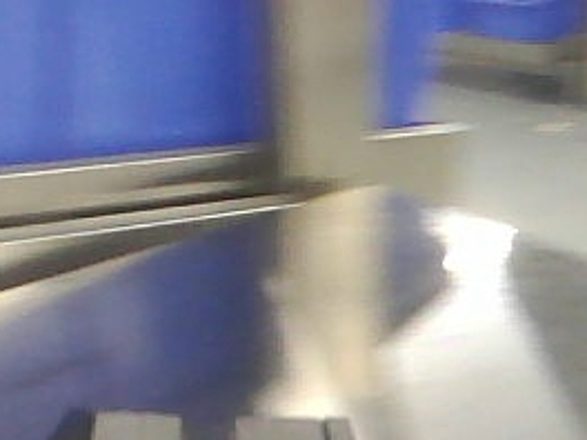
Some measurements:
The camera is separated from the spot at (x=472, y=283) by 22.5 in.
Measured point to point, the spot at (x=563, y=354) and the spot at (x=472, y=283) are 3.4 in apart.
Measured point to point, the spot at (x=583, y=418) and the spot at (x=236, y=216) are 11.5 in apart.
